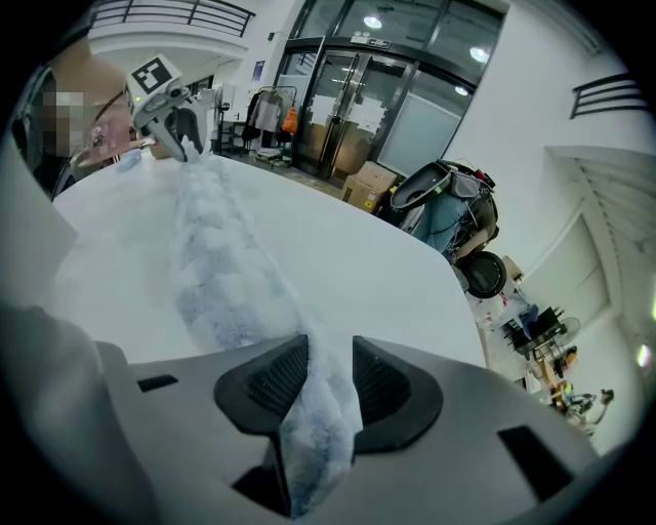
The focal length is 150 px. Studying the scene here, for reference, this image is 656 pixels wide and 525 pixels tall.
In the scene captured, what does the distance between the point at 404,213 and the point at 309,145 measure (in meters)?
2.306

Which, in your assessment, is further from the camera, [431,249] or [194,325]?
[431,249]

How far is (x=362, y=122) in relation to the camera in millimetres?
2068

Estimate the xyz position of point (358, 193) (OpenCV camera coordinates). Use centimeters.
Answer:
(35.7, -87.5, 189.7)

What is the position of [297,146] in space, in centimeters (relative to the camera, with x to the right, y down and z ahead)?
(-68.9, -239.6, 276.5)

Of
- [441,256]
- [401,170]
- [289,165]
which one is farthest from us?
[289,165]

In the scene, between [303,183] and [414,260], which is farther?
[303,183]

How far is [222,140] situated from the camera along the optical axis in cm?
273.7

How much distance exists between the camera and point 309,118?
236.1 centimetres

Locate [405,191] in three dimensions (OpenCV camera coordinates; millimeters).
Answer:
(542, -504, 1005)

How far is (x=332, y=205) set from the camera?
0.342m

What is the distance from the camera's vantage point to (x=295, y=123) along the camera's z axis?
220.1 cm

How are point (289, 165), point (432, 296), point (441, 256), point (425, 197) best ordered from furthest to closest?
point (289, 165)
point (425, 197)
point (441, 256)
point (432, 296)

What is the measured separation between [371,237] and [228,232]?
9.45 inches

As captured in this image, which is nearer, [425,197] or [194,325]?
[194,325]

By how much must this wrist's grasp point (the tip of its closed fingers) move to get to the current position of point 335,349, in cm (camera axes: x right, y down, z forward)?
(1.1, 2.2, 1.4)

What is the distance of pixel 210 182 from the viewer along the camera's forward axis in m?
0.243

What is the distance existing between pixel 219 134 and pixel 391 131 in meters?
3.626

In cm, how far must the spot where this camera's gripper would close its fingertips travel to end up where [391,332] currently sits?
8.6

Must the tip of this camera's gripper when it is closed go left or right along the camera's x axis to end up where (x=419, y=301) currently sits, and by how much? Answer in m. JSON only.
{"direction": "right", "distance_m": 0.136}

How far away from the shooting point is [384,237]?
31.2 cm

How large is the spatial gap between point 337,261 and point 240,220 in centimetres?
14.5

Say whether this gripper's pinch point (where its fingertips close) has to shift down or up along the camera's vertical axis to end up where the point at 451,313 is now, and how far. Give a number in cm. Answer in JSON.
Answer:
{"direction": "down", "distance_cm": 3.3}

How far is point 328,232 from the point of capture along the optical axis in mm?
252

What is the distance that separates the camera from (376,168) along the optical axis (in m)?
2.072

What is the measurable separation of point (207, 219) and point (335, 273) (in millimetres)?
185

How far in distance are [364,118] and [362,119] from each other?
0.039 metres
